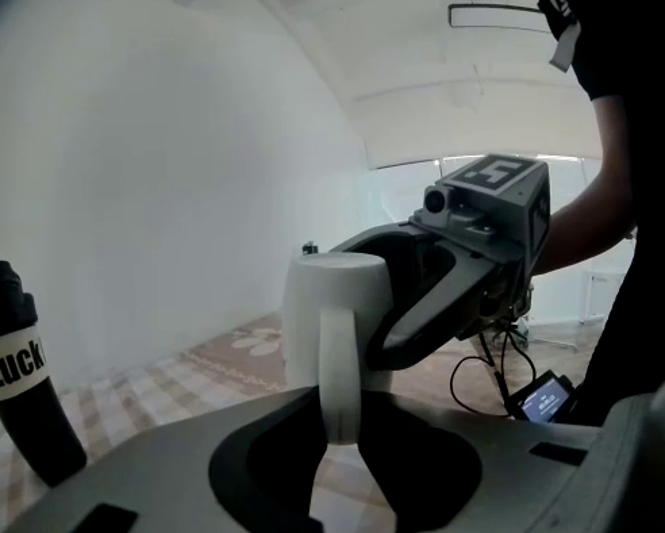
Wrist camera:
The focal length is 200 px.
Estimate how far from the lens the handle @ (338, 367) is. I need it in millimetres. Digits only. 82
camera to the spot at (412, 372) distance pls
I need it in millimetres. Digits only. 275
What is the distance between the spot at (216, 302) and the handle @ (338, 367), measured point to point? I need it in millimetres. Digits only. 559
What's the depth to the spot at (235, 346)? I need it in millimetres. Digits only. 429
For this image, determine the depth of the spot at (421, 118). I need it in millimetres. Digits only. 2442
